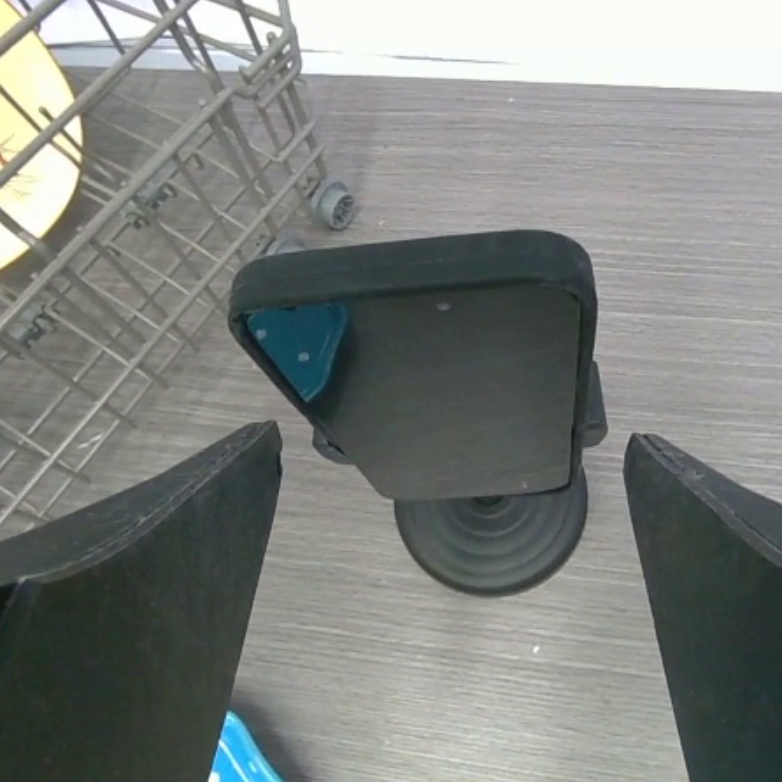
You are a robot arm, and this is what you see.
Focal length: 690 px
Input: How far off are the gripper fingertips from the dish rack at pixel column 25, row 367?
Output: Distance is 43.3 cm.
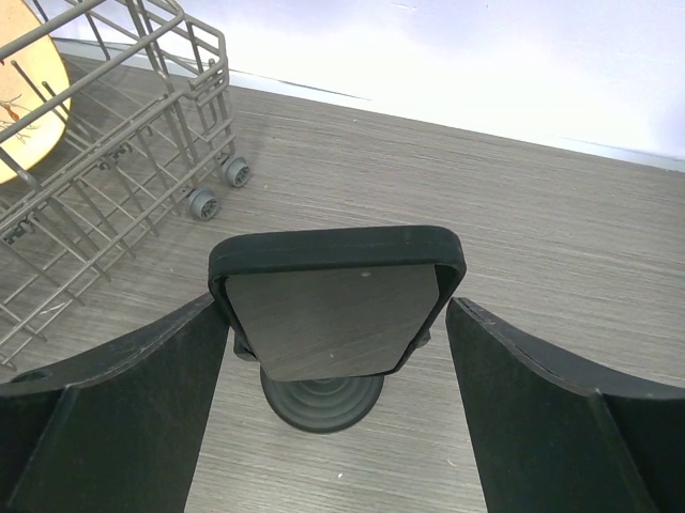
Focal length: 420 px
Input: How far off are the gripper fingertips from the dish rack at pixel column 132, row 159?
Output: Distance is 41.8 cm.
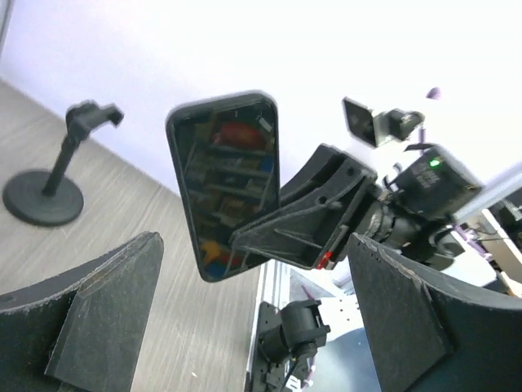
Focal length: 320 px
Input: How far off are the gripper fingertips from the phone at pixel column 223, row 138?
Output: Distance is 8.8 cm.
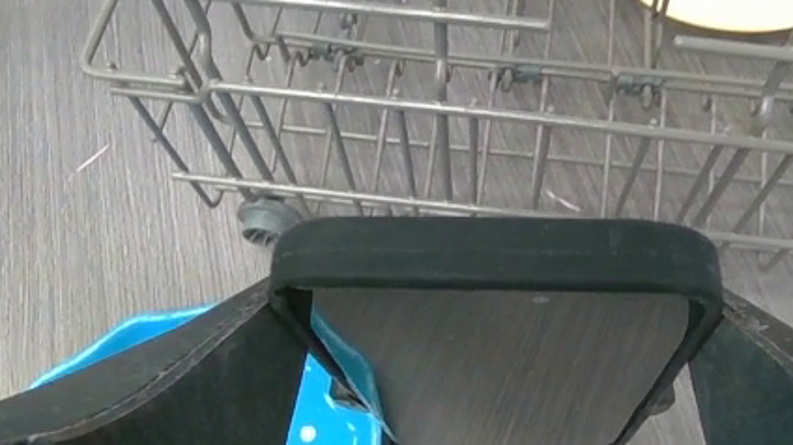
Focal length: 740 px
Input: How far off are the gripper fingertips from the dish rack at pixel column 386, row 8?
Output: Distance is 14.0 cm.
